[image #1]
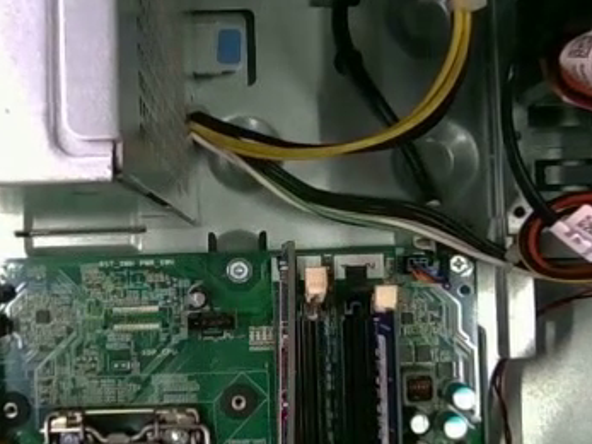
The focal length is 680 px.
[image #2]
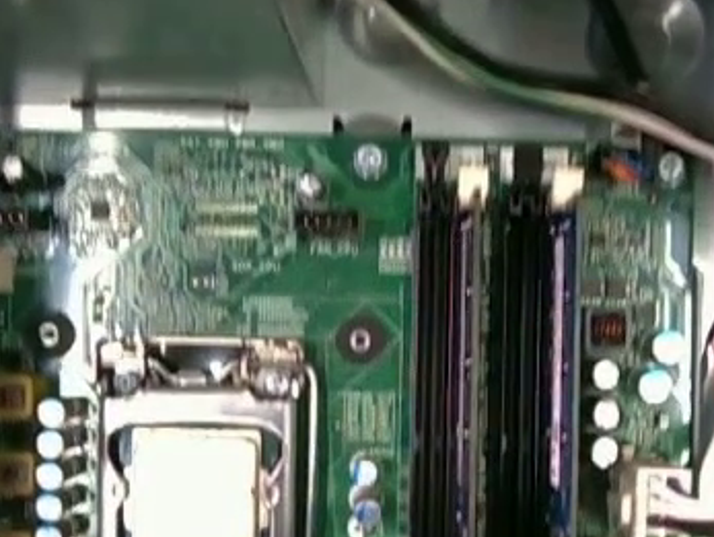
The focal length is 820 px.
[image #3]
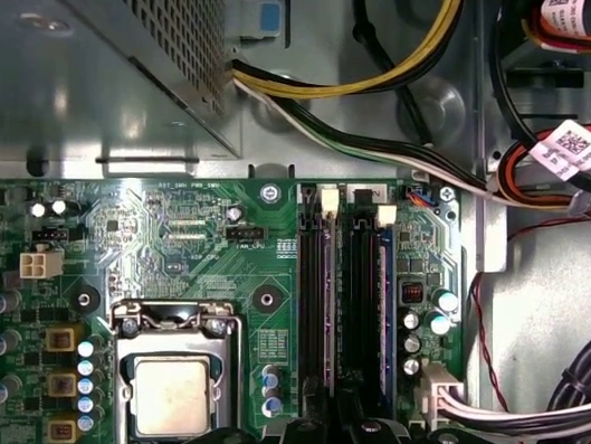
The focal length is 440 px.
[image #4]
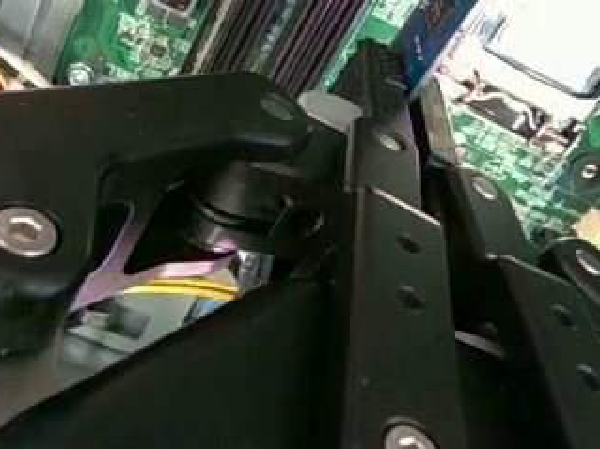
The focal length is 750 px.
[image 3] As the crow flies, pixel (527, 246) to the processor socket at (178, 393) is 6.4 inches.
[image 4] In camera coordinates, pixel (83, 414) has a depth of 2.6 inches.
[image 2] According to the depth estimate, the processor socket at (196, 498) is 7.5 inches from the camera.
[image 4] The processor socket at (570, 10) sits 7.5 inches from the camera.
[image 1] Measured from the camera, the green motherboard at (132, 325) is 8.6 inches away.
